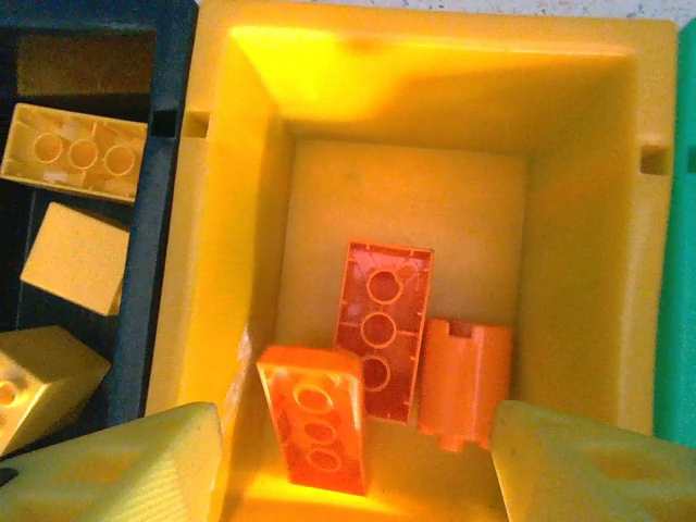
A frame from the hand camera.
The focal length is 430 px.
Q: Order the yellow bin at (435, 65) and the surface at (353, 306) by distance to the camera: which is closest?
A: The yellow bin at (435, 65).
Q: Order the surface at (654, 175) and the surface at (384, 154) by distance to the camera: which is closest?
A: The surface at (654, 175).
Q: Taking depth into account, what's the distance between the surface at (308, 132) and the yellow bin at (435, 65)?
A: About 7.2 cm.
